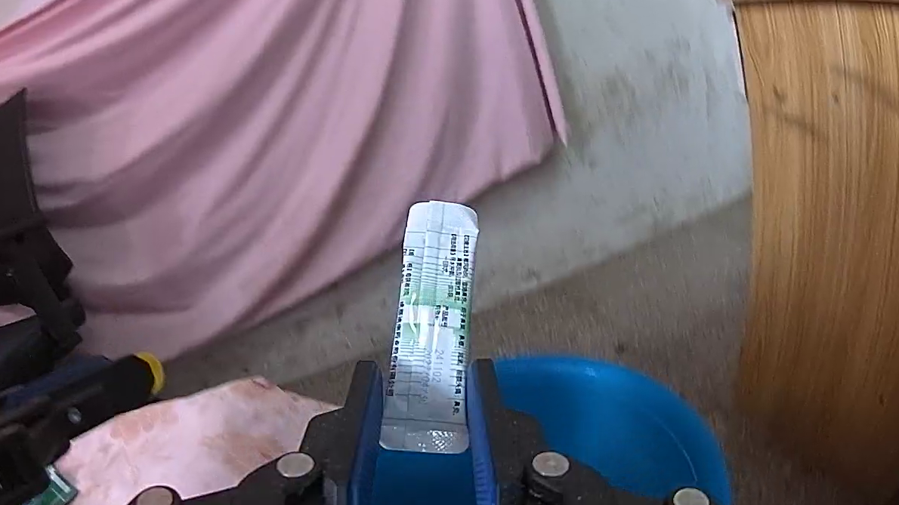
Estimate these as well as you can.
<question>How wide does the long white sachet at (431, 327) measure? Tell me briefly.</question>
<answer>Around 0.021 m, I'd say.</answer>
